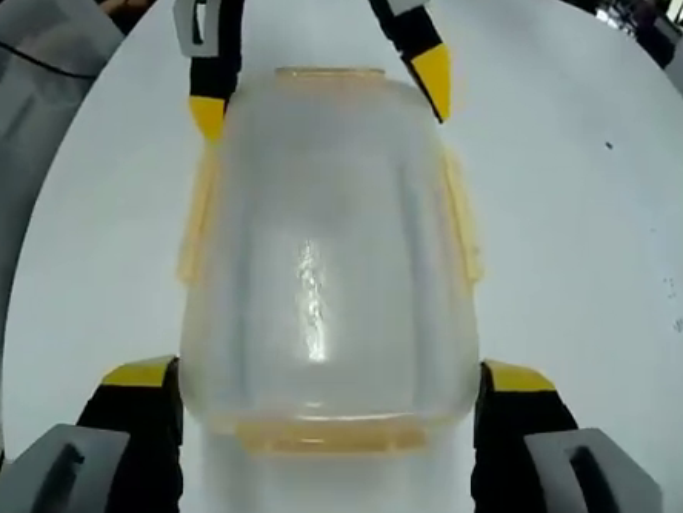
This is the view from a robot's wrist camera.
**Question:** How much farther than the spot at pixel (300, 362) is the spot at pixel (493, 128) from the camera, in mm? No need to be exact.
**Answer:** 149 mm

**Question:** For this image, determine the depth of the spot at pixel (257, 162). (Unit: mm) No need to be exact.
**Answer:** 134 mm

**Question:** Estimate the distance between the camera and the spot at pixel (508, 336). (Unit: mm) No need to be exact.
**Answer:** 184 mm

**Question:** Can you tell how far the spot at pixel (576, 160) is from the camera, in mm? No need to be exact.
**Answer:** 247 mm

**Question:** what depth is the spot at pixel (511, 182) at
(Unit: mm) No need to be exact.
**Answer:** 230 mm

